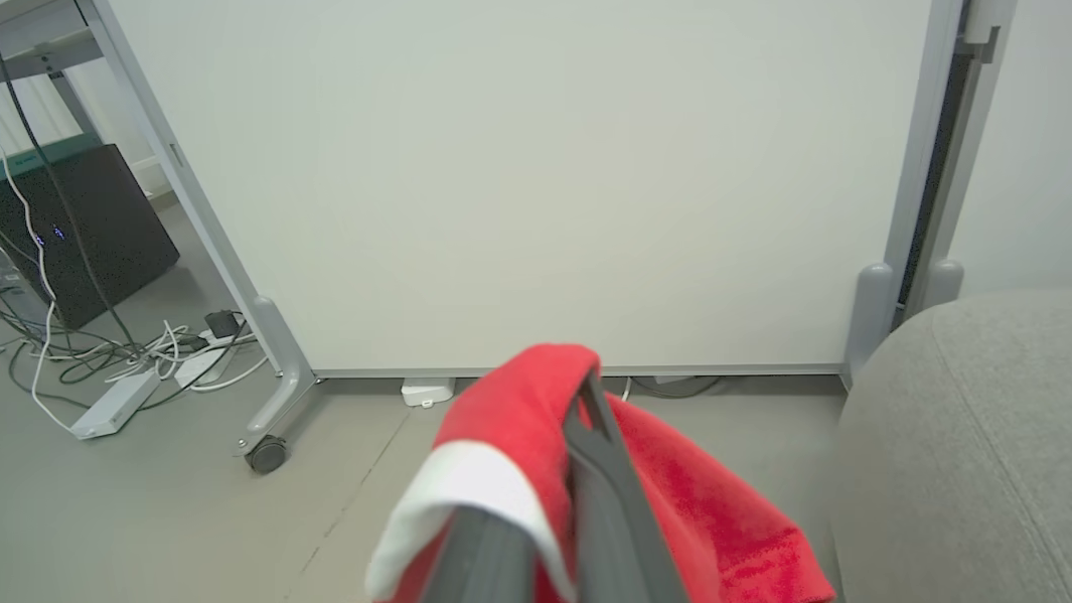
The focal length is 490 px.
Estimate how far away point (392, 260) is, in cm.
74.7
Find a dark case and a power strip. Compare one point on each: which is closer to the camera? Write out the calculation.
Dark case: at (93, 224), depth ~ 163.8 cm
Power strip: at (113, 401), depth ~ 106.5 cm
Comparison: 106.5 < 163.8
Answer: power strip
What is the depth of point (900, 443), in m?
0.33
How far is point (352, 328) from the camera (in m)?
0.85
